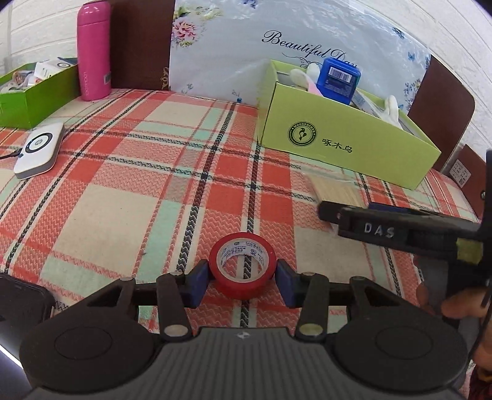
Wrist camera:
- To bring the camera into contact with one of the pink bottle at pixel (93,39) or the red tape roll, which needs less travel?
- The red tape roll.
- If x were measured rightward from the left edge, which of the pink bottle at pixel (93,39) and the image centre would have the higher x, the object or the centre?
- The centre.
- In this photo, which edge of the red tape roll faces toward the pink bottle at pixel (93,39): right or left?
- Left.
- If the camera's near clipping plane were pushed steadily outward, which of the pink bottle at pixel (93,39) or the red tape roll would get clipped first?
- The red tape roll.
